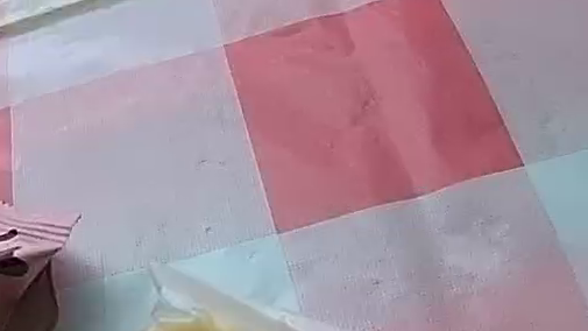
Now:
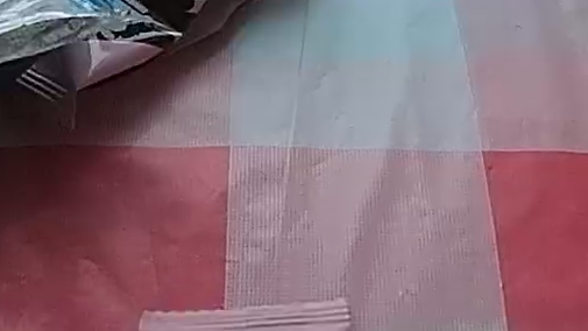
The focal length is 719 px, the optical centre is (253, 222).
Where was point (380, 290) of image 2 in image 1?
out of view
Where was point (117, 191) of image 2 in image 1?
out of view
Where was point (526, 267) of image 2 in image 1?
out of view
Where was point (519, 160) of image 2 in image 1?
out of view
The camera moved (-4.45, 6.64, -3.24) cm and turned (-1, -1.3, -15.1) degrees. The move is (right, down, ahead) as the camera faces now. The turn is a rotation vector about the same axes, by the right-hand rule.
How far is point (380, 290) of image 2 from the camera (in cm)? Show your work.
In image 1: out of view, so can't triangulate
Depth: about 14.0 cm
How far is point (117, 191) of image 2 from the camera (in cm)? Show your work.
In image 1: out of view, so can't triangulate
Depth: about 15.1 cm
